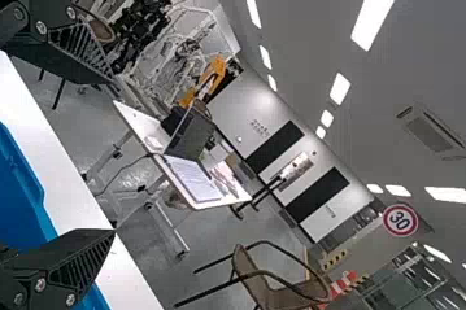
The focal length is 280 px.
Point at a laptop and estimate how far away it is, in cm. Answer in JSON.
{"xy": [195, 129], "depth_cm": 125.9}
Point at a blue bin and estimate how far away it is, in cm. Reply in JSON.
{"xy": [14, 221], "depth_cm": 28.2}
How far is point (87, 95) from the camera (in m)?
2.972
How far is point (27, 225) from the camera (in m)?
0.279
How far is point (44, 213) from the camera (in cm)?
28.9
